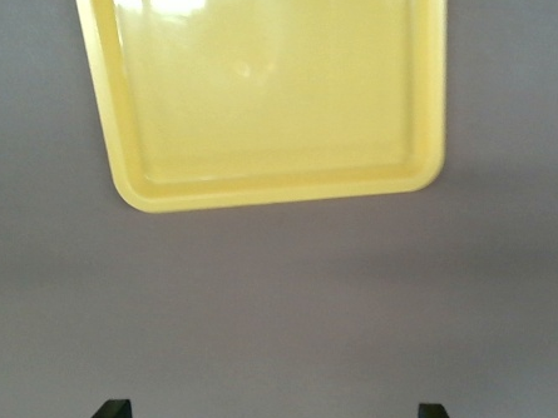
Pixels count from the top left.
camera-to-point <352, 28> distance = 482 mm
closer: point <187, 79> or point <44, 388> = Point <187, 79>
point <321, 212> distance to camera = 534 mm
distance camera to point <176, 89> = 502 mm
